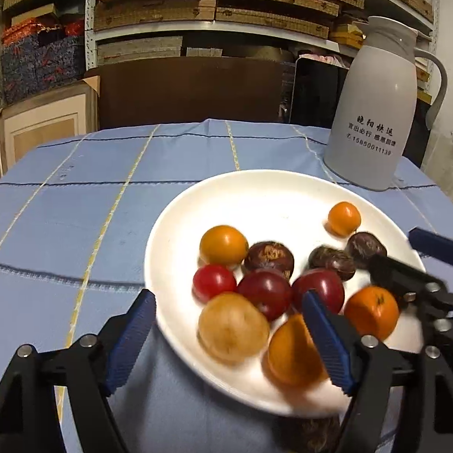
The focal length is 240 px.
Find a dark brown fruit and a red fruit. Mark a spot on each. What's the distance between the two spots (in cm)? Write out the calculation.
Dark brown fruit: pixel (323, 255), depth ~ 18.8 cm
Red fruit: pixel (267, 289), depth ~ 14.5 cm
Difference across the image ~ 5.7 cm
Depth difference = 18.8 - 14.5 = 4.3 cm
Total distance = sqrt(difference across the image**2 + depth difference**2) = sqrt(5.7**2 + 4.3**2) = 7.1 cm
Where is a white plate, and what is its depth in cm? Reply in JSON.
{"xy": [282, 206], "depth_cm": 27.0}
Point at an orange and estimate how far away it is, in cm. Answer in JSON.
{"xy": [293, 357], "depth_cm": 11.3}
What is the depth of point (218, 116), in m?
0.991
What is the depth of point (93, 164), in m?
0.342
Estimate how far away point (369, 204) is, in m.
0.248
